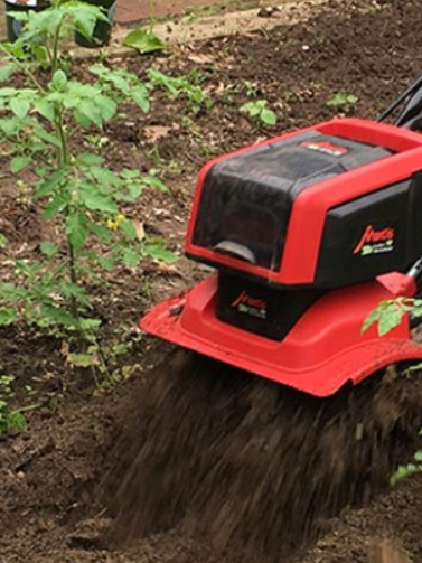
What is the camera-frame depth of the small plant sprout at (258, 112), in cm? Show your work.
Edges: (241, 105), (276, 124)
Actual size across the line of sight ~ 11.1 cm
Size in pixels = sqrt((276 - 241)**2 + (124 - 105)**2) = 40 px
Focal length ~ 1490 px
Distance from the camera = focal length * actual size / size in pixels = 1490 * 11.1 / 40 = 413.5 cm
